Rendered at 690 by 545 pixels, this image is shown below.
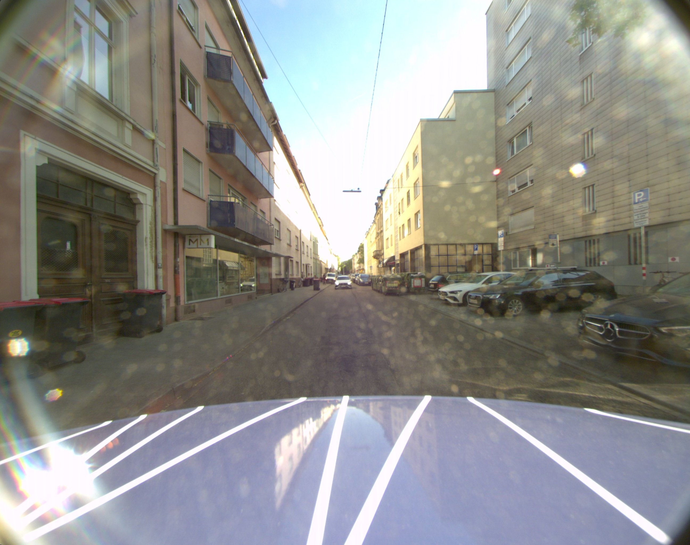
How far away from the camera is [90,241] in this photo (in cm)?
504

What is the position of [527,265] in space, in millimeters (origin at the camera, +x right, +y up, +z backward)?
(12414, 665, -16602)

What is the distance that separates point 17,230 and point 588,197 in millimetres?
19699

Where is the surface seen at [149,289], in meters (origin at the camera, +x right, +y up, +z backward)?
(-5.05, -0.37, -6.21)

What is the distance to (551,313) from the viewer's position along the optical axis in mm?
8649

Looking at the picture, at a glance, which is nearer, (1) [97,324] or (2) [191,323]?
(1) [97,324]

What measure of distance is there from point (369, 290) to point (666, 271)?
1783cm

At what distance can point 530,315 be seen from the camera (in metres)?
8.36

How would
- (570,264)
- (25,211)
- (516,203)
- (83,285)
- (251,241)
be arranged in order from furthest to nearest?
(516,203), (570,264), (251,241), (83,285), (25,211)

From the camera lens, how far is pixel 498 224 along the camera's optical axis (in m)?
19.4

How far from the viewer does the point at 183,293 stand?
297 inches

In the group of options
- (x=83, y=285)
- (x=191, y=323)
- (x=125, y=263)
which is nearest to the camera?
(x=83, y=285)

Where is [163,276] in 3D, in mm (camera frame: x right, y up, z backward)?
(-5102, -27, -6777)

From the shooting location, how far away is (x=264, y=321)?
322 inches

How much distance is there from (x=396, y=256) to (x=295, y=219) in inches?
521

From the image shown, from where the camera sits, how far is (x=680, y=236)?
8.95 m

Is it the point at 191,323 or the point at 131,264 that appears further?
the point at 191,323

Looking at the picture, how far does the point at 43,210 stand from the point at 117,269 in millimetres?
1852

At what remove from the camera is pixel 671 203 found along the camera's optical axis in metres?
9.11

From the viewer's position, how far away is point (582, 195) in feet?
41.1

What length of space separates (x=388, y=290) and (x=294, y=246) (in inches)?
471

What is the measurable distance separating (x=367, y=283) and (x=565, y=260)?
20376 millimetres

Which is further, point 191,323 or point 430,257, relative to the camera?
point 430,257
